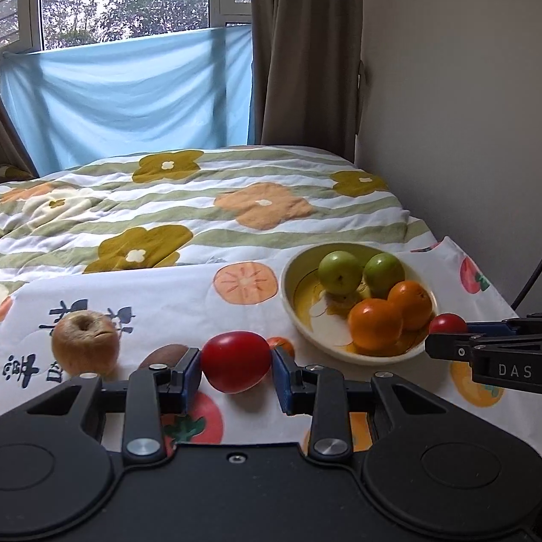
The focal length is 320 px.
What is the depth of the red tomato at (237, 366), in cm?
14.7
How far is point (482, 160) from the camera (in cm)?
70.3
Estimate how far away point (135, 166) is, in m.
1.187
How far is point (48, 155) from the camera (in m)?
1.399
